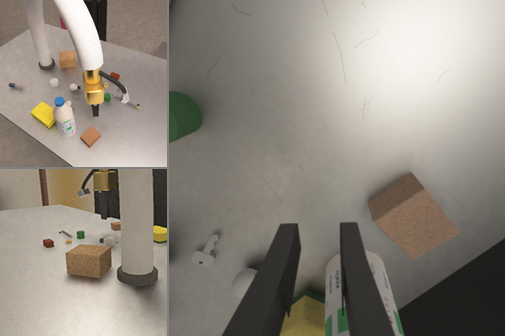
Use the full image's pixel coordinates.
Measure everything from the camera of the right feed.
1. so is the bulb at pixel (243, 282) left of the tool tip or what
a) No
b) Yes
b
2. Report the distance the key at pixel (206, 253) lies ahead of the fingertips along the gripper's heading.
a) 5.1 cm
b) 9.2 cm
a
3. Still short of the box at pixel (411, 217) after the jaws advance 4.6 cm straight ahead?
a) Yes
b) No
b
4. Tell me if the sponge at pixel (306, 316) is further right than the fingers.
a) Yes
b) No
b
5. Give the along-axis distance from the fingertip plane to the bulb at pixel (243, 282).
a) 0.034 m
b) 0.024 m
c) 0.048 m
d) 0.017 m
a
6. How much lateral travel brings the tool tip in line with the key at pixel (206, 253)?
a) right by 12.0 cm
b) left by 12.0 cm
b
